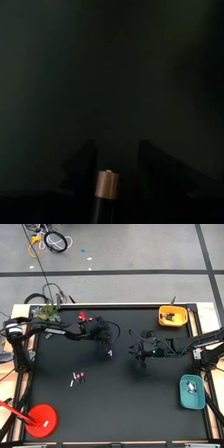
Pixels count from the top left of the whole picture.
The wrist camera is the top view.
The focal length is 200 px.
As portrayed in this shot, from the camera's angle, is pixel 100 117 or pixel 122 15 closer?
pixel 100 117

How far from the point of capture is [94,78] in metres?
0.169

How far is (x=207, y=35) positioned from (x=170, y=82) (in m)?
0.051

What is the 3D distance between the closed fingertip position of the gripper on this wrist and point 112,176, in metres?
0.032

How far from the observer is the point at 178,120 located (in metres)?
0.148

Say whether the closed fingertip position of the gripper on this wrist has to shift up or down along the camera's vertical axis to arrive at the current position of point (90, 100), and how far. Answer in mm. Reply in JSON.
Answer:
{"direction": "up", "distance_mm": 29}

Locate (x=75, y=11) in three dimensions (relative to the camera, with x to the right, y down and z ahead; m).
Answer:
(-0.036, -0.099, 0.197)

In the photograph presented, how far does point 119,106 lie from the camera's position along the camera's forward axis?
0.158 meters

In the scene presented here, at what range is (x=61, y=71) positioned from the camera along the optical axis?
17.6cm

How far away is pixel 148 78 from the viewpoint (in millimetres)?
162

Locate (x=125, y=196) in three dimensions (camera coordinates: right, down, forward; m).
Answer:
(0.009, 0.057, 0.136)

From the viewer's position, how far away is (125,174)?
0.460ft

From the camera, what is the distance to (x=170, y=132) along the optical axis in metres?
0.146

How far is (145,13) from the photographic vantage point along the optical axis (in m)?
0.183

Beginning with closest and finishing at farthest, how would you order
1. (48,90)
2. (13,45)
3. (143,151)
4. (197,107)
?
(143,151), (197,107), (48,90), (13,45)

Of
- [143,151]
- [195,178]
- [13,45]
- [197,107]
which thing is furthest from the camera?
[13,45]

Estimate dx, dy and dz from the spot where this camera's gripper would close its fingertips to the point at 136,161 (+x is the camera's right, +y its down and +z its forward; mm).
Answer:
(16, 14, 32)

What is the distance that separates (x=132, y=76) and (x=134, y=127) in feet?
0.139

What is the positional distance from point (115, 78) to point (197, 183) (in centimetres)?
11.7

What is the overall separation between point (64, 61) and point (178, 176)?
145 millimetres

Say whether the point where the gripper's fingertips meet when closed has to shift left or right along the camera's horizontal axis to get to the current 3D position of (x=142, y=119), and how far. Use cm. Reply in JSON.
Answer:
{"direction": "right", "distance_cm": 2.1}

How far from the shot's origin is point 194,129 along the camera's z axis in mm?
144

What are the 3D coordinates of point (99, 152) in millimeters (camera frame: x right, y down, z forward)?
(-10, 30, 148)

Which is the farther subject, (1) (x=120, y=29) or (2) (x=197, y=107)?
(1) (x=120, y=29)

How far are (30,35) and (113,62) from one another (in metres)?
0.093

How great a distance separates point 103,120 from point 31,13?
0.143 m

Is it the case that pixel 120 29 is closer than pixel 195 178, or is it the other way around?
pixel 195 178
